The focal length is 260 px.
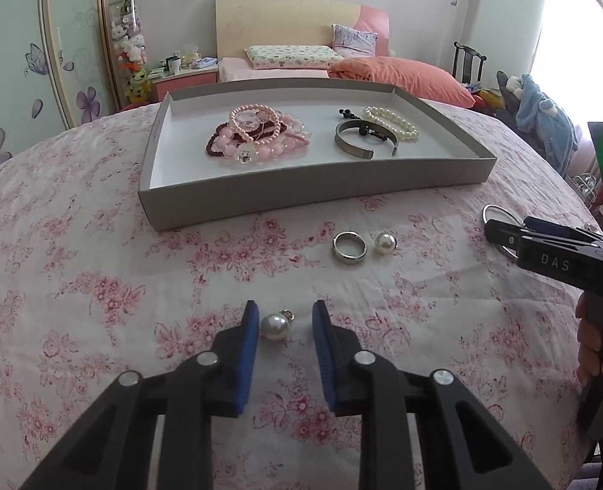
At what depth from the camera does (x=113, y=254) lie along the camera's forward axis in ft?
0.46

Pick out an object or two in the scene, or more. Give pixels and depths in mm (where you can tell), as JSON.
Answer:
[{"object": "silver ring", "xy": [349, 246]}, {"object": "pearl bracelet", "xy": [392, 122]}, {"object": "grey tray", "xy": [317, 184], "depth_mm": 168}, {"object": "loose pearl", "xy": [384, 242], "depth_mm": 158}, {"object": "pearl pendant", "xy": [274, 327], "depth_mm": 117}, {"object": "metal cuff", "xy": [361, 140], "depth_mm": 254}]

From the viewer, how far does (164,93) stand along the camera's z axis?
4.705ft

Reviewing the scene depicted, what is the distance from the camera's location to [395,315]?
135 mm

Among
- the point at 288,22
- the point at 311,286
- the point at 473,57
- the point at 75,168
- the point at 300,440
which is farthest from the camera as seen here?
the point at 473,57

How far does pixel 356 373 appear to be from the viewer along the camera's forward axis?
7.3cm

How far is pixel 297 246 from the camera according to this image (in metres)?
0.16

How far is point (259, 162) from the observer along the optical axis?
20.8 cm

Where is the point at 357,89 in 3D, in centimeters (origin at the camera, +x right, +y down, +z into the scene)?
(8.3, -22.2, 32.5)

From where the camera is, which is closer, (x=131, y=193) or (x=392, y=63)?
(x=131, y=193)

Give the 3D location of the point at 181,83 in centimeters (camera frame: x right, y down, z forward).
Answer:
(-81.4, -112.4, 142.9)

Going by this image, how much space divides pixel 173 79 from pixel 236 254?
1.88 meters

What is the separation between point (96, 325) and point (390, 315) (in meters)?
0.17

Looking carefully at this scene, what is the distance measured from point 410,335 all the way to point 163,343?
5.04 inches

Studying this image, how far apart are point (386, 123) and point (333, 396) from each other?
31.8cm

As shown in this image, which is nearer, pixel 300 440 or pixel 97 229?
pixel 300 440

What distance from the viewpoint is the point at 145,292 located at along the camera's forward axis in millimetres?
128

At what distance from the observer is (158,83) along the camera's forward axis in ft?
4.46
